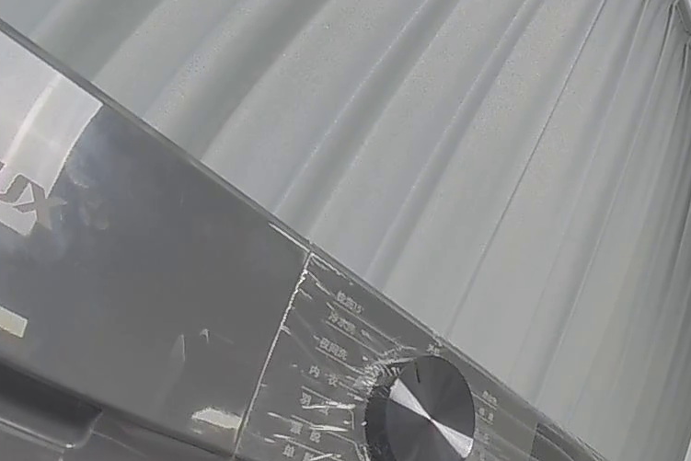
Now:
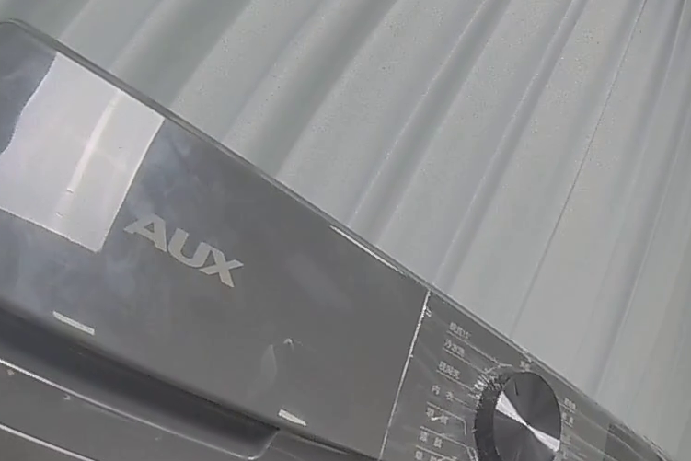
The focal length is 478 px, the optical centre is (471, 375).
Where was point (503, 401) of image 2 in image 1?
[400, 389]
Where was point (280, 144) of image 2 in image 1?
[209, 121]
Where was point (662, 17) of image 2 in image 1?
[619, 22]
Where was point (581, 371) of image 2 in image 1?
[519, 374]
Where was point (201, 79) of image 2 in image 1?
[131, 49]
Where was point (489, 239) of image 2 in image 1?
[428, 233]
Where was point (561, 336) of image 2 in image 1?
[501, 337]
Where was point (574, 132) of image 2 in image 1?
[523, 129]
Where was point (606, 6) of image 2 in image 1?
[563, 6]
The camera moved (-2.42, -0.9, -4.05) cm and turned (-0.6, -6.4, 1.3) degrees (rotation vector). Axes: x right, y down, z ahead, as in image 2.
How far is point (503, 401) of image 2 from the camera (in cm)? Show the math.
In image 1: (400, 389)
Lens distortion: small
With the camera's turn undone = (400, 389) rotated by (0.6, 6.4, -1.3) degrees = (454, 385)
Shift in x = 454 − 503 = -49 px
Pixels from centre = 454 − 471 = -17 px
Depth = (focal length × move right − pixels from centre × move ahead) ÷ shift = (478 × (-2.42) − (-17) × (-4.05)) ÷ (-49) = (-1156.76 − 68.85) ÷ (-49) = -1225.61 ÷ (-49) = 25.0 cm
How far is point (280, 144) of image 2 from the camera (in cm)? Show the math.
In image 1: (209, 121)
Lens distortion: too large to triangulate
Depth by eye ≈ 65.6 cm
